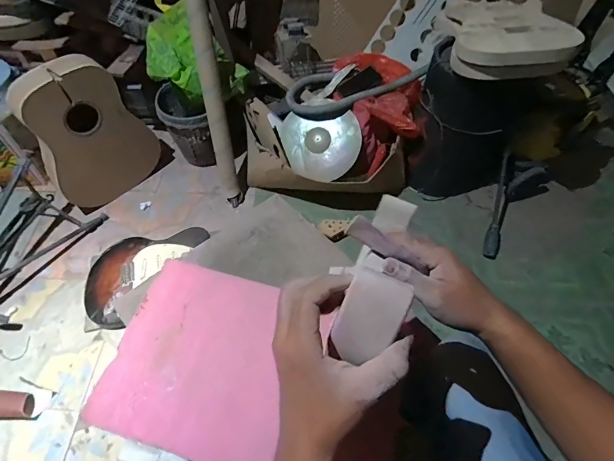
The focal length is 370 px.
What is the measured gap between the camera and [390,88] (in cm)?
133.5

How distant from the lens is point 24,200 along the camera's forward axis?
1.332 m

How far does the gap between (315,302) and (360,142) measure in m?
1.085

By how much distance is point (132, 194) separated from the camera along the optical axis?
1421 millimetres

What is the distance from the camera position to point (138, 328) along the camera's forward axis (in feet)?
2.344

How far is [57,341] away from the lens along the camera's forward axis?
110.1 centimetres

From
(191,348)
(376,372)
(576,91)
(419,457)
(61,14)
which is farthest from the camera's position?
(61,14)

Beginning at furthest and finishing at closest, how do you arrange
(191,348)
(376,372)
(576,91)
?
(576,91) → (191,348) → (376,372)

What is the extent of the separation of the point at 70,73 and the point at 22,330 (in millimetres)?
791

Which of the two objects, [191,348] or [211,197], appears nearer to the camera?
[191,348]

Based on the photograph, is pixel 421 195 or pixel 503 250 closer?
pixel 503 250

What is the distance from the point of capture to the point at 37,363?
3.471ft

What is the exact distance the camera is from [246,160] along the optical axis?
1.435 meters

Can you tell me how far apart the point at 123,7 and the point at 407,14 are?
1026mm

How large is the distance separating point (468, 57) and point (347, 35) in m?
0.614

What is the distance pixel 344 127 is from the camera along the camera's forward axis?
125.8 cm

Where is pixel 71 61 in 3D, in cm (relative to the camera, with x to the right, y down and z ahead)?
(-68.2, -48.8, 104.6)

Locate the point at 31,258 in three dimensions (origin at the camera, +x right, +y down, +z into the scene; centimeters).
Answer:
(-98.1, 10.0, 128.1)

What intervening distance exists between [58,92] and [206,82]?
0.422 meters

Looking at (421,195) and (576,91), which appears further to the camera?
(421,195)

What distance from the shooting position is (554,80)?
1.113 meters

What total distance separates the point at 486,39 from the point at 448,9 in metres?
0.306

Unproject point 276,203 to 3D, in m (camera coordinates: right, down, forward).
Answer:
(-0.076, -0.065, 0.894)
